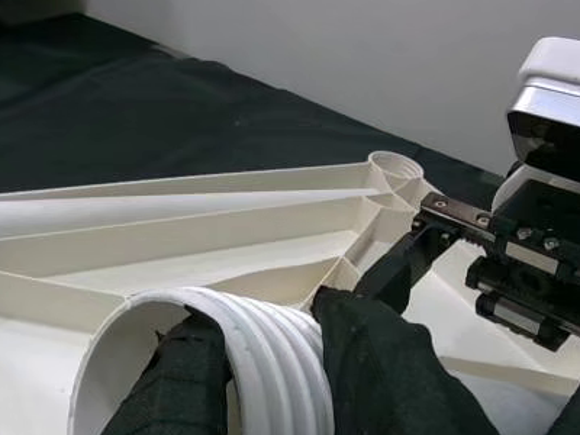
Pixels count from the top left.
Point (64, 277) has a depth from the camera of 329 mm.
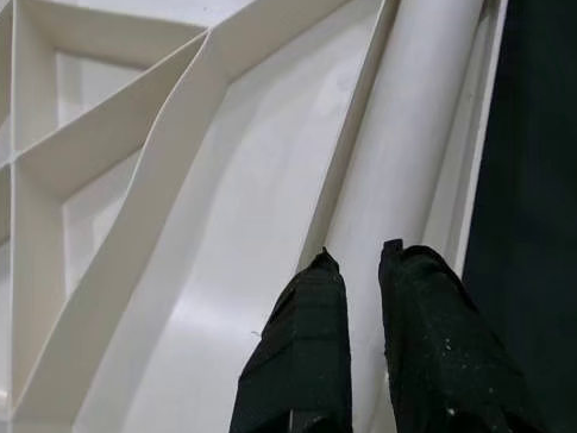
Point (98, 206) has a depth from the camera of 212 mm.
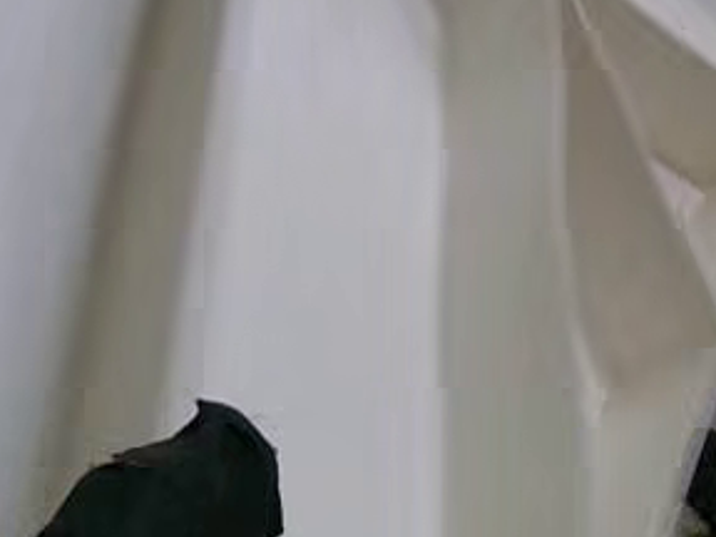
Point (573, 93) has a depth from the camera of 226 mm.
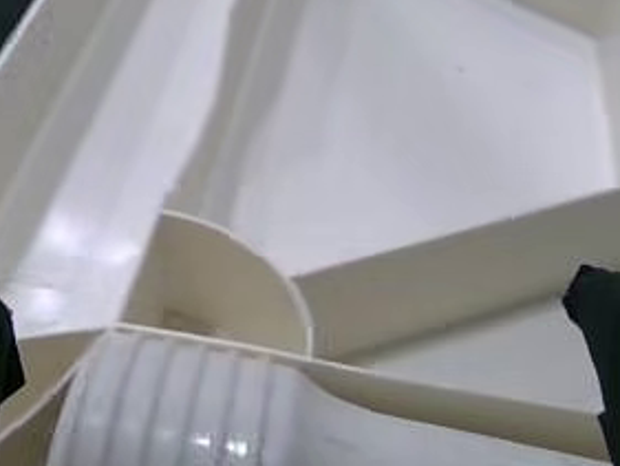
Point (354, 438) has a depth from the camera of 146 mm.
